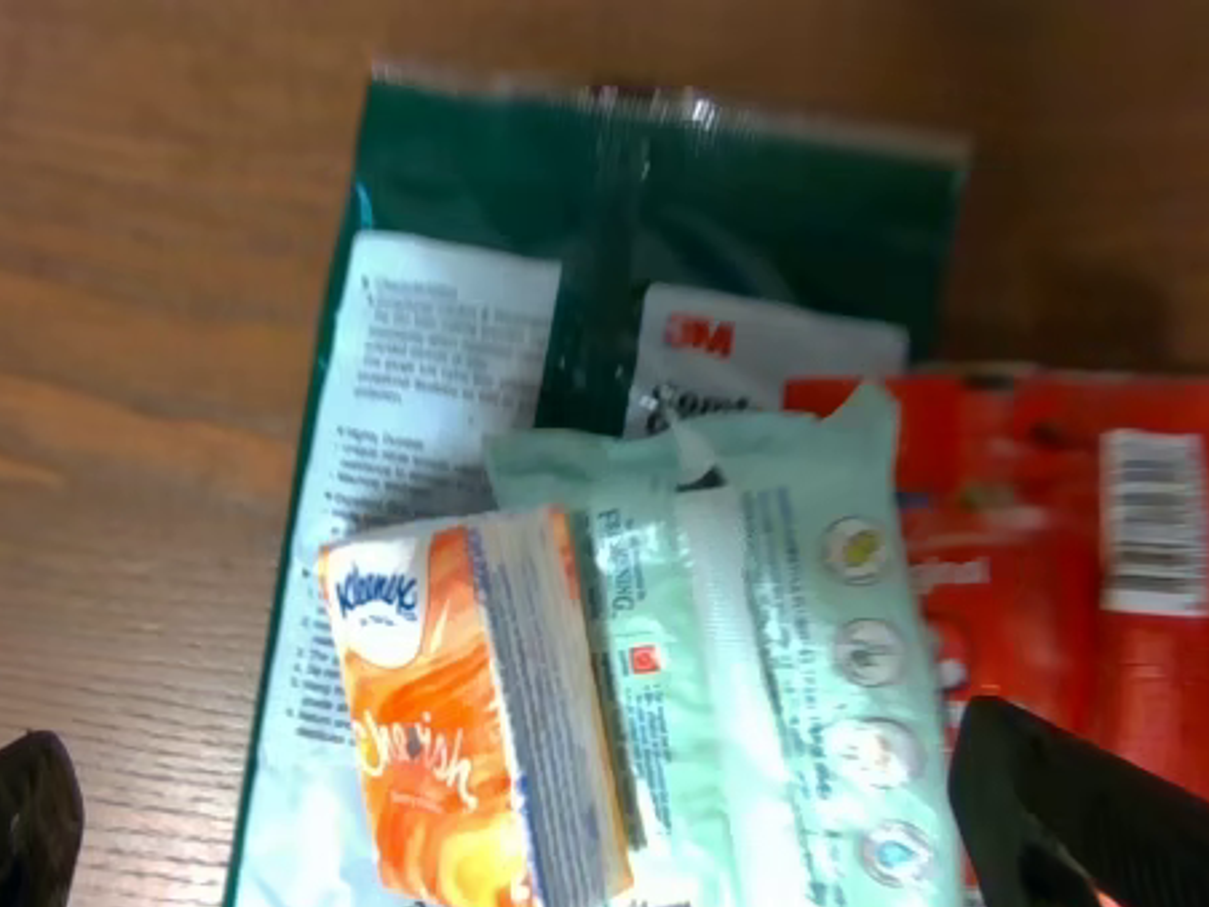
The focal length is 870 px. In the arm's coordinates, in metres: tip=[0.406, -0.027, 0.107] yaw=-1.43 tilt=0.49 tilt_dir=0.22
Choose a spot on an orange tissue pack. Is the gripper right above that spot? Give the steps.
Orange tissue pack: pixel (450, 592)
Spot straight below the gripper: (505, 702)
Offset right in the image ≈ -0.009 m
Offset up in the image ≈ 0.019 m
Image right, in the arm's axes = (cos(yaw), sin(yaw)) = (cos(-1.43), sin(-1.43)) = (0.140, -0.990)
Image up, in the arm's axes = (-sin(yaw), cos(yaw)) = (0.990, 0.140)
Move = offset right * image right + offset up * image up = -0.009 * (0.140, -0.990) + 0.019 * (0.990, 0.140) = (0.018, 0.012) m
Target = tip + move = (0.406, -0.027) + (0.018, 0.012) = (0.424, -0.015) m
Length of the move = sqrt(0.018^2 + 0.012^2) = 0.022 m
Lined up (within 0.02 m)? 0.022 >= 0.02, so no
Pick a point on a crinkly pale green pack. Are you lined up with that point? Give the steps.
Crinkly pale green pack: pixel (763, 654)
Spot straight below the gripper: (505, 702)
Offset right in the image ≈ 0.047 m
Offset up in the image ≈ 0.006 m
Image right, in the arm's axes = (cos(yaw), sin(yaw)) = (cos(-1.43), sin(-1.43)) = (0.140, -0.990)
Image up, in the arm's axes = (-sin(yaw), cos(yaw)) = (0.990, 0.140)
Move = offset right * image right + offset up * image up = 0.047 * (0.140, -0.990) + 0.006 * (0.990, 0.140) = (0.013, -0.046) m
Target = tip + move = (0.406, -0.027) + (0.013, -0.046) = (0.419, -0.073) m
Length of the move = sqrt(0.013^2 + (-0.046)^2) = 0.048 m
Lined up (within 0.02 m)? 0.048 >= 0.02, so no
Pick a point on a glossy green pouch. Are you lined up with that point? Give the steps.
Glossy green pouch: pixel (573, 218)
Spot straight below the gripper: (505, 702)
Offset right in the image ≈ 0.013 m
Offset up in the image ≈ 0.101 m
Image right, in the arm's axes = (cos(yaw), sin(yaw)) = (cos(-1.43), sin(-1.43)) = (0.140, -0.990)
Image up, in the arm's axes = (-sin(yaw), cos(yaw)) = (0.990, 0.140)
Move = offset right * image right + offset up * image up = 0.013 * (0.140, -0.990) + 0.101 * (0.990, 0.140) = (0.102, 0.001) m
Target = tip + move = (0.406, -0.027) + (0.102, 0.001) = (0.508, -0.026) m
Length of the move = sqrt(0.102^2 + 0.001^2) = 0.102 m
Lined up (within 0.02 m)? 0.102 >= 0.02, so no
